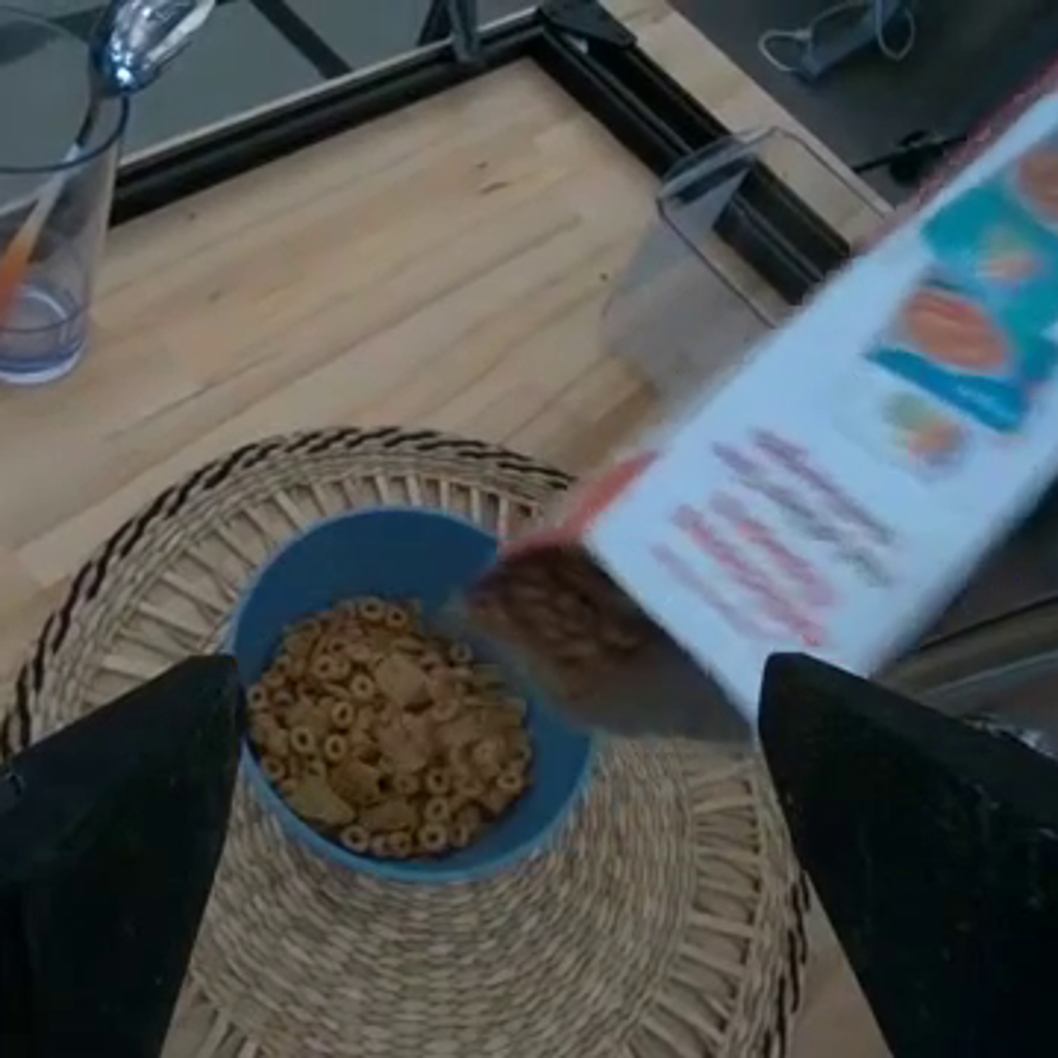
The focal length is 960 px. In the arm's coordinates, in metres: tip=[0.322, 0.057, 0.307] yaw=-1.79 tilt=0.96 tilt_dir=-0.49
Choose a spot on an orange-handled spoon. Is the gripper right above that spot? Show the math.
Orange-handled spoon: pixel (10, 251)
Going straight down, the gripper lands at: (172, 996)
Gap right in the picture ~ -0.110 m
Gap up in the picture ~ 0.252 m
Picture right, in the arm's axes = (cos(yaw), sin(yaw)) = (cos(-1.79), sin(-1.79)) = (-0.217, -0.976)
Picture up, in the arm's axes = (-sin(yaw), cos(yaw)) = (0.976, -0.217)
Move = gap right * picture right + gap up * picture up = -0.110 * (-0.217, -0.976) + 0.252 * (0.976, -0.217) = (0.270, 0.053) m
Target = tip + move = (0.322, 0.057) + (0.270, 0.053) = (0.592, 0.110) m
Length of the move = sqrt(0.270**2 + 0.053**2) = 0.275 m
Lined up (within 0.02 m)? 0.275 >= 0.02, so no
